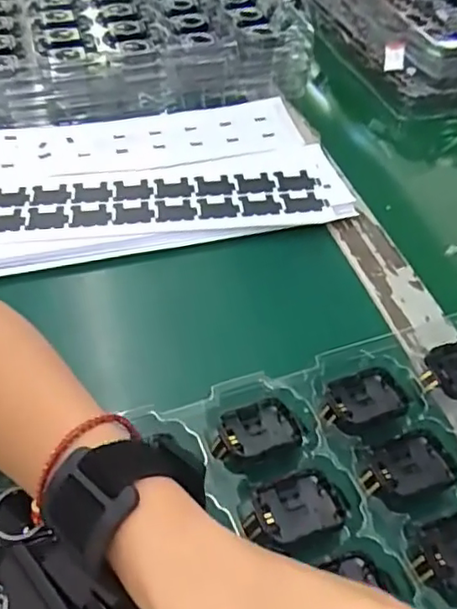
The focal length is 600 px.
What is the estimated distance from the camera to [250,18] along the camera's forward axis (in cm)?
66.5

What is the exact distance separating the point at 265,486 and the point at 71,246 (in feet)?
0.773

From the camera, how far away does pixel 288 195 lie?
488mm

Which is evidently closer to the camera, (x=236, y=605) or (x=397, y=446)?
(x=236, y=605)

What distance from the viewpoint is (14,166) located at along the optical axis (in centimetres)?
50.6

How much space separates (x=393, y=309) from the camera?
1.372 ft

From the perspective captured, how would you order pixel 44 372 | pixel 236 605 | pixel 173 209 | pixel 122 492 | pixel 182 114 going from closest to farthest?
1. pixel 236 605
2. pixel 122 492
3. pixel 44 372
4. pixel 173 209
5. pixel 182 114

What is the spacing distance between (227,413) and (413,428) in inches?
3.93

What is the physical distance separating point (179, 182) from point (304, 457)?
0.273 meters

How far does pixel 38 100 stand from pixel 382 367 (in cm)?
39.7

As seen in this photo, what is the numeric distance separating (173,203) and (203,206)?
0.99 inches

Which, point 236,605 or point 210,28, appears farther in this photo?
point 210,28

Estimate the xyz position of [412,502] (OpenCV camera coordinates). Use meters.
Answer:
(0.089, 0.097, 0.289)

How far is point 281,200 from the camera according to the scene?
481 mm

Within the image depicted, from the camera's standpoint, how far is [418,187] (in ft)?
2.386

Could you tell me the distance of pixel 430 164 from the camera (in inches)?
27.11

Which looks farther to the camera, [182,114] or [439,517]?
[182,114]

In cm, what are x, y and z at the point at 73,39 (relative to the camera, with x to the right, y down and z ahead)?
(-15.2, -25.8, 59.3)

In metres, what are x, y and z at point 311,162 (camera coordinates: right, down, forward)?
(0.070, -0.120, 0.521)

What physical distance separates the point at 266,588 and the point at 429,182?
634 mm

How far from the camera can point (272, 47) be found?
23.82 inches

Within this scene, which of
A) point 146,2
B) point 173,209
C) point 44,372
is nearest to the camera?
point 44,372

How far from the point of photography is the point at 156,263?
0.443 m
